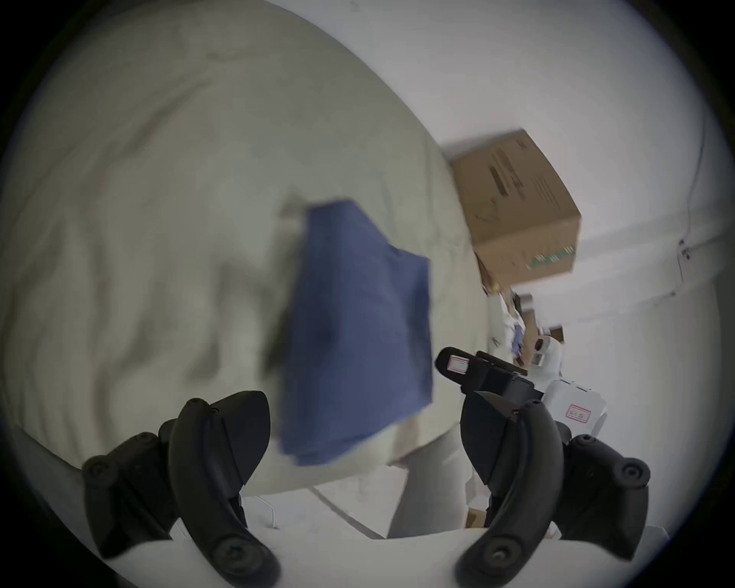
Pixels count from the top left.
[request] Quick one: depth of the surface at (281, 115), in inches?
[reply] 7.8
[request] Which one's nearer, the surface at (226, 176) or the surface at (497, 443)?
[reply] surface at (497, 443)
[request] How far away does the surface at (250, 250) sit from the point where this was shot, in inches?
[reply] 6.2
[request] How far away from the viewer does the surface at (438, 356) sit, in inches?
[reply] 9.0
[request] Do you think the surface at (257, 441) or the surface at (279, 270) is closer to the camera?
[reply] surface at (257, 441)
[request] How far off is the surface at (281, 115) from the surface at (226, 176), in inches?
[reply] 5.3
[request] Estimate the true distance between the surface at (257, 441) and the surface at (250, 250). Report lengths in inches.
[reply] 5.4
